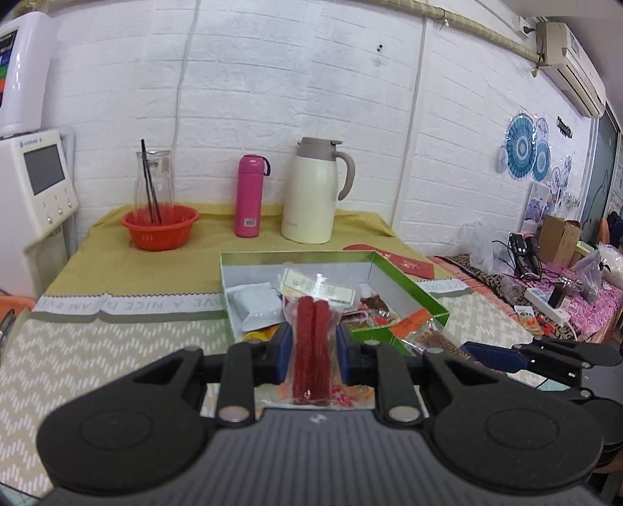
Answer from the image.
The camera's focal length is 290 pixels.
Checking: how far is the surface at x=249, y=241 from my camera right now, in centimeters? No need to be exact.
roughly 67 centimeters
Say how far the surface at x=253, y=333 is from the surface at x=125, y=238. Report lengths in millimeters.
roughly 456 millimeters
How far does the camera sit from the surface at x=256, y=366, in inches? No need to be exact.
roughly 4 inches
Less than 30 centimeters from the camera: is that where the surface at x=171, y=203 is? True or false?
false
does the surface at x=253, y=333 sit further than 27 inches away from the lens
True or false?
false
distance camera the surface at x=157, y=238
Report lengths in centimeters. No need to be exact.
roughly 52 centimeters
